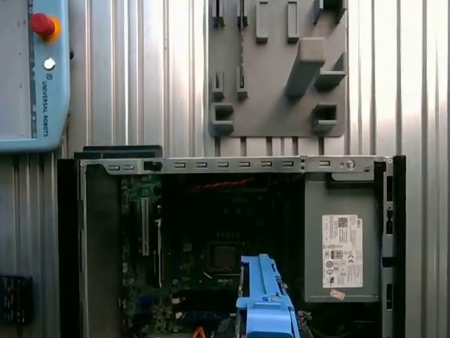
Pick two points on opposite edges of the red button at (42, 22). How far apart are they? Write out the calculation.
Actual span: about 2.8 cm
Opposite edges: (36, 33), (47, 16)
Span in the image = sqrt((47 - 36)^2 + (33 - 16)^2) = 20 px
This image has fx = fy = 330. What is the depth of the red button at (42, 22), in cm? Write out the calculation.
Distance = focal length * actual span / span in the image = 330 * 2.8 / 20 = 46.2 cm
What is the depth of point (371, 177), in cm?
33.5
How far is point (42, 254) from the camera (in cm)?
51.3
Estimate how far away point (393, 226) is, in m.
0.337
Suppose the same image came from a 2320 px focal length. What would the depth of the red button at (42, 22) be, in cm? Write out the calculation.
Distance = focal length * actual span / span in the image = 2320 * 2.8 / 20 = 324.8 cm
